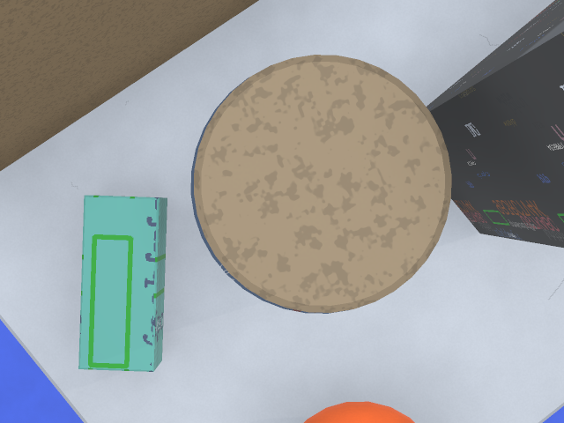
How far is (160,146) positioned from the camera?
1.134 ft

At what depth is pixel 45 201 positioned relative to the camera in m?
0.35

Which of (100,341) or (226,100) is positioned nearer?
(226,100)

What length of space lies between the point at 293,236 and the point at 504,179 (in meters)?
0.08

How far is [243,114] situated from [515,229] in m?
0.13

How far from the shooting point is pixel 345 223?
0.20 meters

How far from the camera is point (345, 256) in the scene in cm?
19.6

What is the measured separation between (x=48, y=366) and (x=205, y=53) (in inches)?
5.88

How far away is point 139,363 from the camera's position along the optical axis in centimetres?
32.3

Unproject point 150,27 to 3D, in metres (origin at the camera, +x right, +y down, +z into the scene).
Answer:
(-0.046, -0.065, 0.286)

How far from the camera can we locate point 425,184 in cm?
19.5

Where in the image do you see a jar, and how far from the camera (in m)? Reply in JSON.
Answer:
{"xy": [321, 184], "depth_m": 0.195}

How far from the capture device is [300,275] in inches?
7.70

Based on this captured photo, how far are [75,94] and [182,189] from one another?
0.06 m

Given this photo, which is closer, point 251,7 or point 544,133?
point 544,133

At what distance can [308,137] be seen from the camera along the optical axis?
0.640 feet

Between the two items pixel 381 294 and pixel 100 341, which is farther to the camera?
pixel 100 341

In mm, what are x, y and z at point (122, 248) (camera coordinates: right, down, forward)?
(-63, 15, 322)
